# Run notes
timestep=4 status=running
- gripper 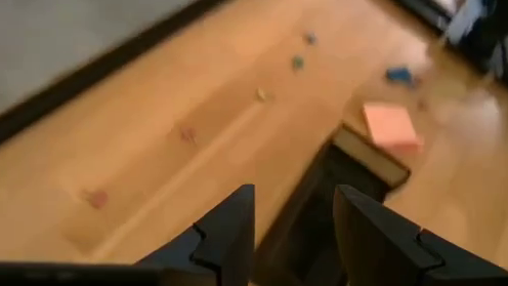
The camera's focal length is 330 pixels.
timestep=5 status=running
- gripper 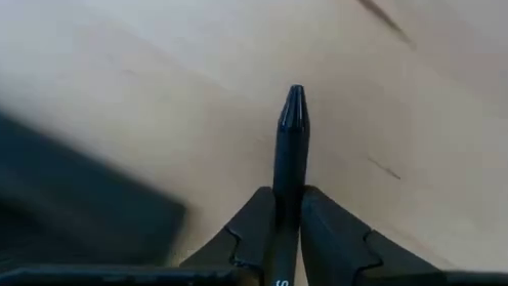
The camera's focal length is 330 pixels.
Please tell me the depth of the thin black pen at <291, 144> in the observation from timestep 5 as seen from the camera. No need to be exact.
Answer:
97 mm
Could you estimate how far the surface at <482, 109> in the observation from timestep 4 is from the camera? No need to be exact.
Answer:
571 mm
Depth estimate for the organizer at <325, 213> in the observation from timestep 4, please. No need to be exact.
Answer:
399 mm
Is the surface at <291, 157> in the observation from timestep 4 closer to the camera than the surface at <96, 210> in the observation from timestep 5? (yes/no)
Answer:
no
